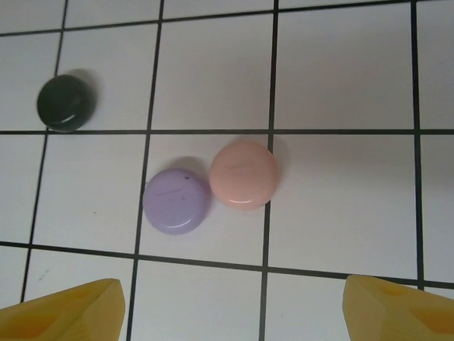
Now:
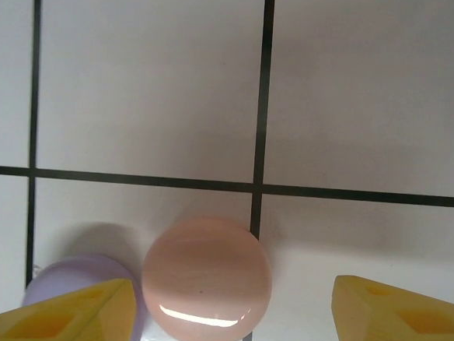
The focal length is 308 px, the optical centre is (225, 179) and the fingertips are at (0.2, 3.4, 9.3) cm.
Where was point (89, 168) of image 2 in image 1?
[179, 127]
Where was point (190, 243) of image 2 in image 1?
[235, 152]
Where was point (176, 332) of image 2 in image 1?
[227, 201]
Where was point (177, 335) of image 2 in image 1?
[227, 203]
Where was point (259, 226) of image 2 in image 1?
[272, 151]
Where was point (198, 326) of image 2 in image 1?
[238, 195]
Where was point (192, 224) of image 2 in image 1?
[236, 144]
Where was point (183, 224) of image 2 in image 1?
[231, 146]
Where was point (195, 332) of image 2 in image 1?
[237, 200]
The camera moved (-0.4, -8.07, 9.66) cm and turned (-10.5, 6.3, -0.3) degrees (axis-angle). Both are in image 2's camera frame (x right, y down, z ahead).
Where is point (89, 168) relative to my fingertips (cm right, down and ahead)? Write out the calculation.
In image 1: (179, 127)
Lens distortion: small
Without the rotation = (179, 127) rotated by (10.5, -6.3, 0.3) degrees = (141, 64)
Shift in y = 64 − 168 = -104 px
Pixels from centre = 64 − 179 = -115 px
Depth = (focal length × move down − pixels from centre × move ahead) ÷ shift = (308 × (-8.07) − (-115) × 9.66) ÷ (-104) = (-2485.56 − (-1110.9)) ÷ (-104) = -1374.66 ÷ (-104) = 13.2 cm
Right of the camera = (x − centre x) × depth ÷ focal length = (89 − 225) × 13.2 ÷ 308 = -5.8 cm
Down from the camera = (y − centre y) × depth ÷ focal length = (168 − 179) × 13.2 ÷ 308 = -0.5 cm
Offset = (right, down, depth) − fingertips = (-5.8, -0.5, 13.2) − (0.2, 3.4, 9.3) = (-6.0, -3.9, 3.9) cm
Is that point where the fingertips would close? no
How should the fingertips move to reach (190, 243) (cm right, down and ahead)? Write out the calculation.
In image 1: (235, 152)
Lens distortion: small
Without the rotation = (235, 152) rotated by (10.5, -6.3, 0.3) degrees = (201, 93)
Shift in y = 93 − 243 = -150 px
Pixels from centre = 93 − 179 = -86 px
Depth = (focal length × move down − pixels from centre × move ahead) ÷ shift = (308 × (-8.07) − (-86) × 9.66) ÷ (-150) = (-2485.56 − (-830.76)) ÷ (-150) = -1654.8 ÷ (-150) = 11.0 cm
Right of the camera = (x − centre x) × depth ÷ focal length = (190 − 225) × 11.0 ÷ 308 = -1.2 cm
Down from the camera = (y − centre y) × depth ÷ focal length = (243 − 179) × 11.0 ÷ 308 = 2.3 cm
Offset = (right, down, depth) − fingertips = (-1.2, 2.3, 11.0) − (0.2, 3.4, 9.3) = (-1.4, -1.1, 1.7) cm
Is that point where the fingertips would close? no
